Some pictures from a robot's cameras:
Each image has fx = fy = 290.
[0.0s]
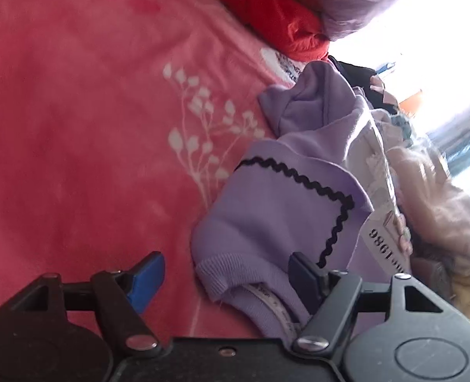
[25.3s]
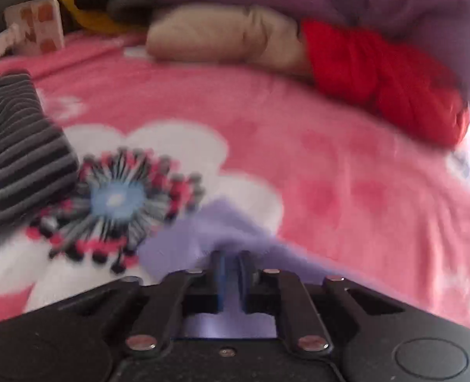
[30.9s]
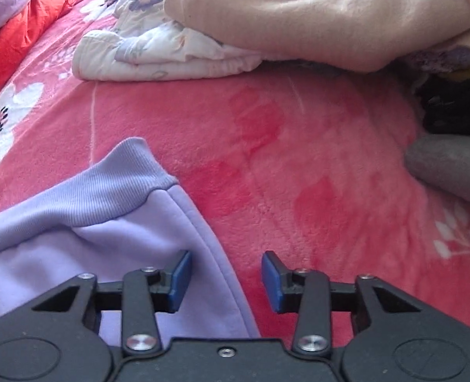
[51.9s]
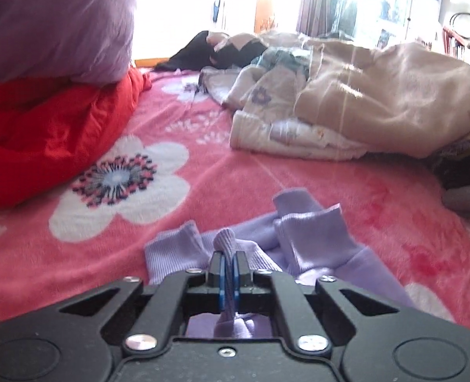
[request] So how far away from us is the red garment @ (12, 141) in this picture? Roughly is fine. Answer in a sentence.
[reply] The red garment @ (12, 141) sits 0.29 metres from the camera.
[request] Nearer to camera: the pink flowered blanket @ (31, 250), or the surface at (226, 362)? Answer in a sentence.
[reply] The nearer to the camera, of the pink flowered blanket @ (31, 250) and the surface at (226, 362), is the surface at (226, 362).
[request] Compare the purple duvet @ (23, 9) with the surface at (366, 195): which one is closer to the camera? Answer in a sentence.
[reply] Looking at the purple duvet @ (23, 9) and the surface at (366, 195), what sits nearer the lens is the purple duvet @ (23, 9).
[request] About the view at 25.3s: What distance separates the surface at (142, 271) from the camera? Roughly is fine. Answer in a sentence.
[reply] The surface at (142, 271) has a depth from the camera of 0.15 metres.
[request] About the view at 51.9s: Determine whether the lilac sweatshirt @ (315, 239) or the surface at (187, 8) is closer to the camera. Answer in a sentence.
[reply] Between the lilac sweatshirt @ (315, 239) and the surface at (187, 8), the one more in the foreground is the lilac sweatshirt @ (315, 239).
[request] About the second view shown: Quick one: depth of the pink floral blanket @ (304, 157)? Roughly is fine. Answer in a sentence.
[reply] The pink floral blanket @ (304, 157) is at a depth of 0.28 metres.
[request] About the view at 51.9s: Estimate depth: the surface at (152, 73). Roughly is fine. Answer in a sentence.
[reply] The distance between the lens and the surface at (152, 73) is 0.82 metres.
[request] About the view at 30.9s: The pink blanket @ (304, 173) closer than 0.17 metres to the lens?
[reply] No
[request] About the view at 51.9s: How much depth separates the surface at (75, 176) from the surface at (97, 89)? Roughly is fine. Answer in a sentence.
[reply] The additional distance from the camera to the surface at (97, 89), beyond the surface at (75, 176), is 0.06 metres.
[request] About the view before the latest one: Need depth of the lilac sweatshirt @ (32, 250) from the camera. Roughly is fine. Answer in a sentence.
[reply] In camera coordinates, the lilac sweatshirt @ (32, 250) has a depth of 0.17 metres.
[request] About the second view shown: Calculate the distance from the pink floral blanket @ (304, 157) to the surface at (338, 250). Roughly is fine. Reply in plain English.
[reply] Straight-line distance, the pink floral blanket @ (304, 157) to the surface at (338, 250): 0.11 metres.
